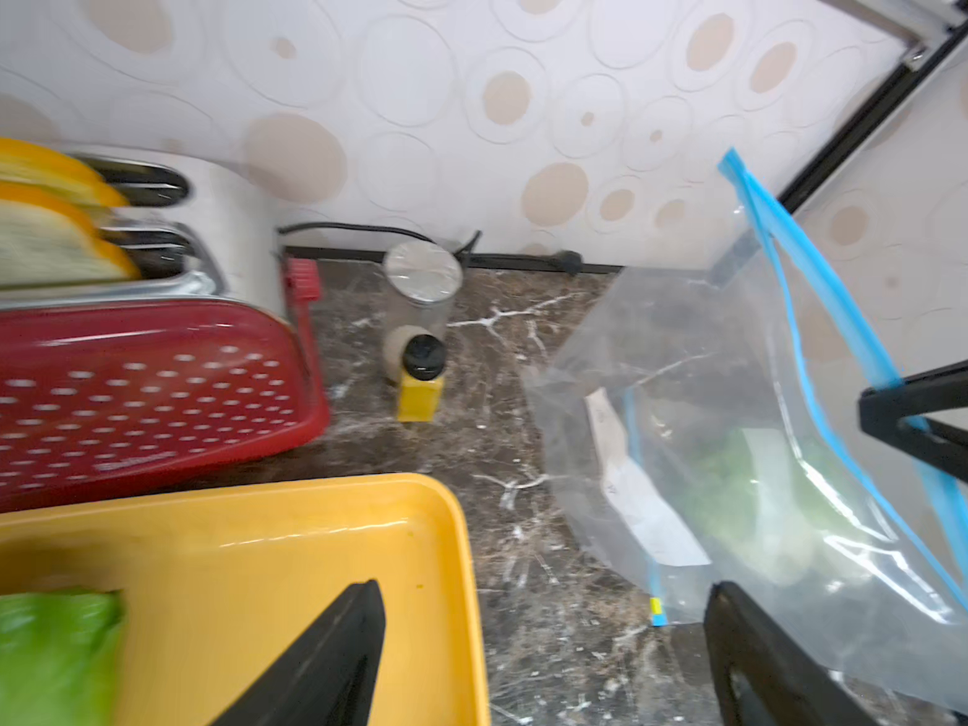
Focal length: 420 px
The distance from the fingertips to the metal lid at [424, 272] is 33.7cm.
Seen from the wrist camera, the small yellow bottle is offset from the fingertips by 11.1cm to the left.
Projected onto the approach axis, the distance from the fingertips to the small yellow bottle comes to 29.6cm.
